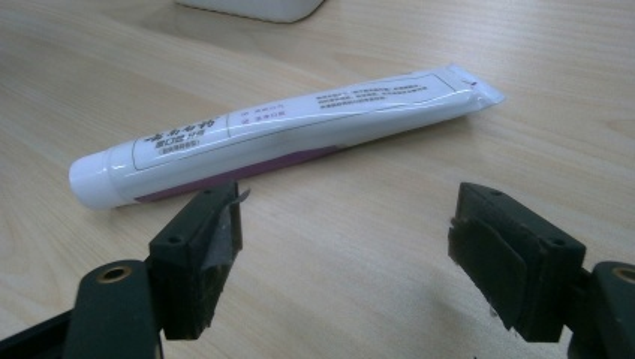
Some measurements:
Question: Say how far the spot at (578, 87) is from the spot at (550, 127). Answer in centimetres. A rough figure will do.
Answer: 3

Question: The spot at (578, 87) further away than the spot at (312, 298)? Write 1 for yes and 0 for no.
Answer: 1

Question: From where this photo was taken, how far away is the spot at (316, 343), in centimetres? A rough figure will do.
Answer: 12

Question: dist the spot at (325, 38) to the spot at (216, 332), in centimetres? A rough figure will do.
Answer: 19

